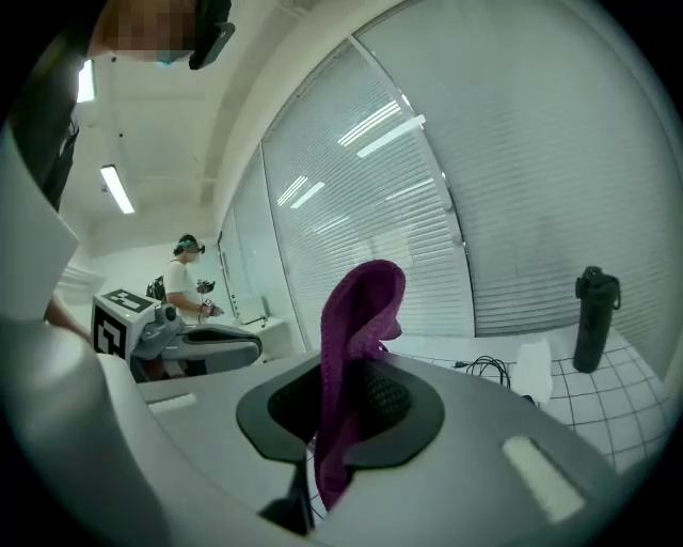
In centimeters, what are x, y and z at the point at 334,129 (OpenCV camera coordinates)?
(-4.5, -73.6, 67.6)

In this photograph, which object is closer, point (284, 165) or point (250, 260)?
point (284, 165)

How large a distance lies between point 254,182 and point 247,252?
0.829 metres

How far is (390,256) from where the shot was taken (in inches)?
25.09

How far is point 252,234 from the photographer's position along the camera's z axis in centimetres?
156.9

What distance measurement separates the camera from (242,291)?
7.410 feet

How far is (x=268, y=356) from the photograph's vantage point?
2018mm

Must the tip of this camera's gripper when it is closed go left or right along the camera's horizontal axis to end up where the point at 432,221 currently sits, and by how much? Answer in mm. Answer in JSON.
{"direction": "right", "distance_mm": 315}

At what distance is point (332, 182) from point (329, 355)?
33.13 inches

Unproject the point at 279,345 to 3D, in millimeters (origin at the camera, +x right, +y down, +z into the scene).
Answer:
(-725, 838, 1660)

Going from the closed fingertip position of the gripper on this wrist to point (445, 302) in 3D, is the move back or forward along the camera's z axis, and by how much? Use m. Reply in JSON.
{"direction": "forward", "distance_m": 0.411}

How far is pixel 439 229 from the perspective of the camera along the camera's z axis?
491mm

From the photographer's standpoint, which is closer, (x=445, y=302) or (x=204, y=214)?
(x=445, y=302)

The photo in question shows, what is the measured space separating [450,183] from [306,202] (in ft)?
2.494

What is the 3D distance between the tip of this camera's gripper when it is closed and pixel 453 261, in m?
0.537

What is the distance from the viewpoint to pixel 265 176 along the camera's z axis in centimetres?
119.6

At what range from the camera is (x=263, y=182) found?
123.5cm

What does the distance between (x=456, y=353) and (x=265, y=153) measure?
6.105 feet

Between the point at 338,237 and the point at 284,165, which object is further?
the point at 284,165

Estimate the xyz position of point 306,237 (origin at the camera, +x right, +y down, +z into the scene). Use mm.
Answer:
(-226, -211, 975)

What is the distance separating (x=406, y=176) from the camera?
52.4cm

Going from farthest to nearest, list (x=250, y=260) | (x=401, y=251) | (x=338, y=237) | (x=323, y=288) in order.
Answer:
(x=250, y=260), (x=323, y=288), (x=338, y=237), (x=401, y=251)

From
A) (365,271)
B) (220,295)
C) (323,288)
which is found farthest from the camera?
(220,295)

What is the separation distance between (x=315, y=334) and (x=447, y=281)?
950 millimetres

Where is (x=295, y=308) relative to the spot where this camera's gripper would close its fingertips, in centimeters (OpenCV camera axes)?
(-36.8, 23.3, 110.6)

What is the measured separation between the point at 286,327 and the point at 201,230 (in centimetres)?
356.5

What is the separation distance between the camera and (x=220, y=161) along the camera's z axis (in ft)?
7.305
